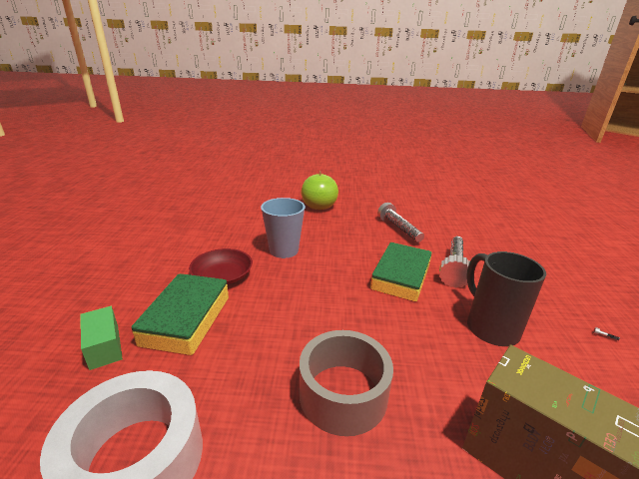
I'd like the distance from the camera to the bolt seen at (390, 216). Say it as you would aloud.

Seventy-three centimetres.

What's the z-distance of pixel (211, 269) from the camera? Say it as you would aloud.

Fifty-nine centimetres.

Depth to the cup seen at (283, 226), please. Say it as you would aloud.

Fifty-nine centimetres.

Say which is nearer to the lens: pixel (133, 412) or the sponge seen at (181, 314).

Pixel (133, 412).

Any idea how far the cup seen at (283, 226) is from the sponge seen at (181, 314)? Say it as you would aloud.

Twenty-one centimetres.

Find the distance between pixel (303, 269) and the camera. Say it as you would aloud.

Sixty centimetres.

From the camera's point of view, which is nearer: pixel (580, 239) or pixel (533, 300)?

Pixel (533, 300).

